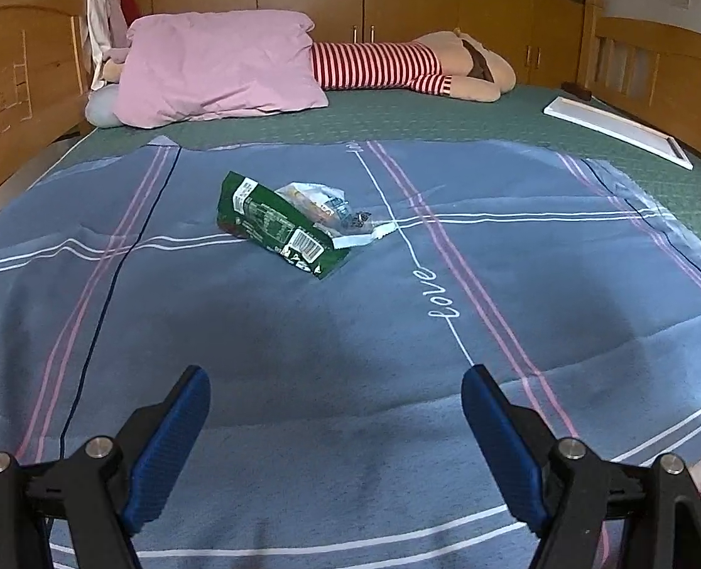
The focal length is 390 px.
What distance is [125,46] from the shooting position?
2.725 feet

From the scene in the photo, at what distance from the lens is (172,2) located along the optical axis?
979mm

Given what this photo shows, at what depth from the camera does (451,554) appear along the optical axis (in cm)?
16.0

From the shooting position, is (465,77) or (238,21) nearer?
(238,21)

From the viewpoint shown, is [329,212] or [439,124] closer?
[329,212]

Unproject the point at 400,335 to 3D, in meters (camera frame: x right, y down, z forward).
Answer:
(0.037, 0.038, 0.283)

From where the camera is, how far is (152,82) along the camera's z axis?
68.8 cm

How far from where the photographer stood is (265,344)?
270 millimetres

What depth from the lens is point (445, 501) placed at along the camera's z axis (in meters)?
0.183

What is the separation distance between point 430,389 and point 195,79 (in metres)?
0.808

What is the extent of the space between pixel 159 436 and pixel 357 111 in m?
0.837

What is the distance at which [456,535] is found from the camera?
16.8 centimetres

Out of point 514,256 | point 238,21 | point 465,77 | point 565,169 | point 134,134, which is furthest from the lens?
point 465,77

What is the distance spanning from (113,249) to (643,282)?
581 millimetres

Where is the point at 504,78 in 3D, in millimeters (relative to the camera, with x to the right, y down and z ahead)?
(498, -647, 1031)

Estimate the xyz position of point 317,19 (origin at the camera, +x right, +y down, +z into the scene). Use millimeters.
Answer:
(-108, -944, 1138)

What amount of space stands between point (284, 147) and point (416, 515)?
0.558 meters

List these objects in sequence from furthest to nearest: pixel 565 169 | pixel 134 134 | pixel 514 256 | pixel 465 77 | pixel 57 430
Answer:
pixel 465 77 > pixel 134 134 > pixel 565 169 > pixel 514 256 > pixel 57 430

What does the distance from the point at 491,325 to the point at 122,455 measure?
10.85 inches

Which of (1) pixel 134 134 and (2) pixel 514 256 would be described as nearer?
(2) pixel 514 256

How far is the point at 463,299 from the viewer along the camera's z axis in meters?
0.316

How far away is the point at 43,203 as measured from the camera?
434 mm

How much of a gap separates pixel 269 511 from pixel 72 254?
0.335 meters
